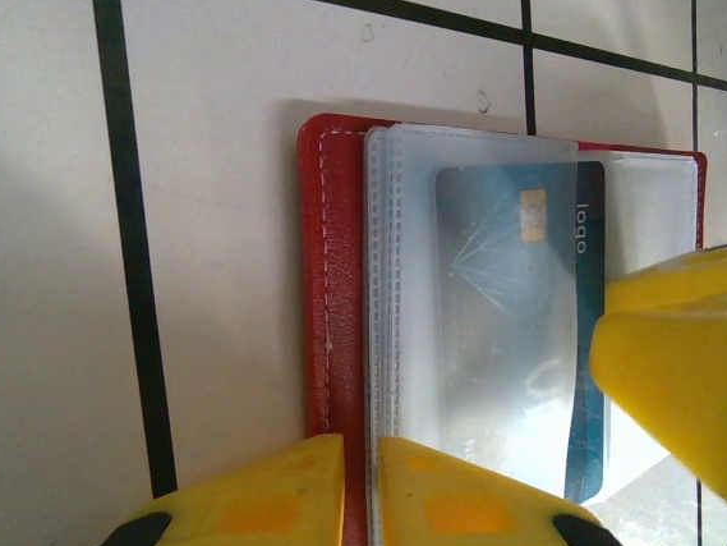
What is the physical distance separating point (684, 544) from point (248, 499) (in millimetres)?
205

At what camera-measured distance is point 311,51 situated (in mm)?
93

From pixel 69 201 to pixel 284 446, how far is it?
0.180 feet

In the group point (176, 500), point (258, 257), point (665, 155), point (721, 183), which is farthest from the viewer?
point (721, 183)

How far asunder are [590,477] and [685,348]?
0.056 metres

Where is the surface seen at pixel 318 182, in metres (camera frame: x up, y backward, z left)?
(0.016, -0.088, 0.008)

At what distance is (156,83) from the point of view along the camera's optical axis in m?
0.077

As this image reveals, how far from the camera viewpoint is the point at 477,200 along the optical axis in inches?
3.90

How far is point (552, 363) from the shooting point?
115 millimetres

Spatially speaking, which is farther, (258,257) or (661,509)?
(661,509)

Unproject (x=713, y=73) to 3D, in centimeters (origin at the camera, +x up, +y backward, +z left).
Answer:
(7.7, -19.7, -13.5)

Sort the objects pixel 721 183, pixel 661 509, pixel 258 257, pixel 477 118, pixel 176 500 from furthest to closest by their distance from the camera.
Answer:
1. pixel 721 183
2. pixel 661 509
3. pixel 477 118
4. pixel 258 257
5. pixel 176 500

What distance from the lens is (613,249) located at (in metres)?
0.134

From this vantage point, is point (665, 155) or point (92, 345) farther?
point (665, 155)

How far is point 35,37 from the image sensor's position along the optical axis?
6.8 cm

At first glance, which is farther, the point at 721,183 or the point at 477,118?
the point at 721,183

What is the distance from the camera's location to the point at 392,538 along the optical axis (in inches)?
2.44

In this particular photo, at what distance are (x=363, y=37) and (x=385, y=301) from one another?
0.172 feet

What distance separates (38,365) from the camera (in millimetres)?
69

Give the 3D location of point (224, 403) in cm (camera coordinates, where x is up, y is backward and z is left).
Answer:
(-2.2, -8.5, 2.4)

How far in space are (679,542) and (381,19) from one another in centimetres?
21.6

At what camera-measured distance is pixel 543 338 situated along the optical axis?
11.3cm

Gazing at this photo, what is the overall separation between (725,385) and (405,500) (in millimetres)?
55
